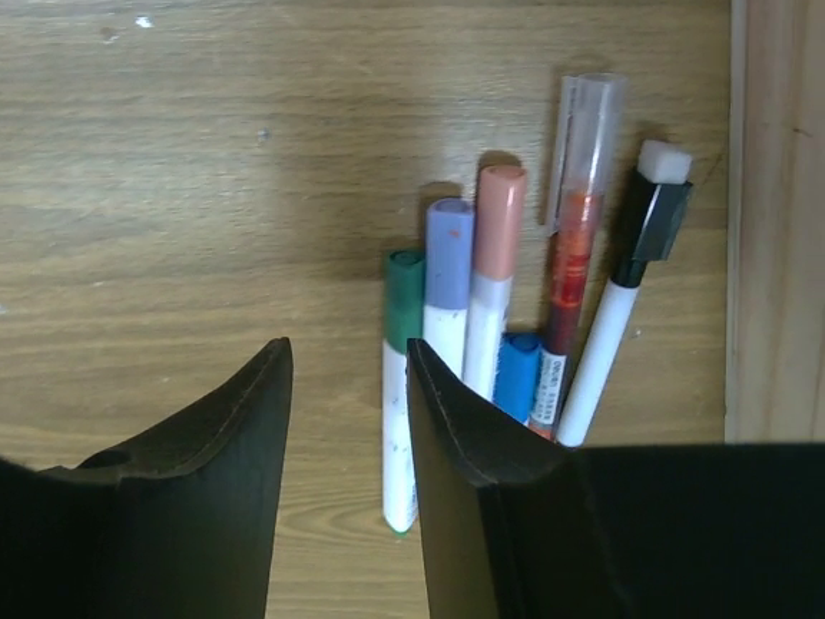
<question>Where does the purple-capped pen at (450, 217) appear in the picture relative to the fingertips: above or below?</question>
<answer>Above.</answer>
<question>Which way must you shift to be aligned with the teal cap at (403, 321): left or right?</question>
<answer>Right.</answer>
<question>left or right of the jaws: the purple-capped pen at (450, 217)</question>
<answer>Right.</answer>
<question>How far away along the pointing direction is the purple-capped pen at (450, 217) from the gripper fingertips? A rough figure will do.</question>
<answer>Approximately 3 centimetres.</answer>
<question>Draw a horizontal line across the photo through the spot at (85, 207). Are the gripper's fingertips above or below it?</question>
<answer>Below.</answer>
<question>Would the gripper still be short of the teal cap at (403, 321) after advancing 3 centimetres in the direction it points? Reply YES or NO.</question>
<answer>NO.</answer>
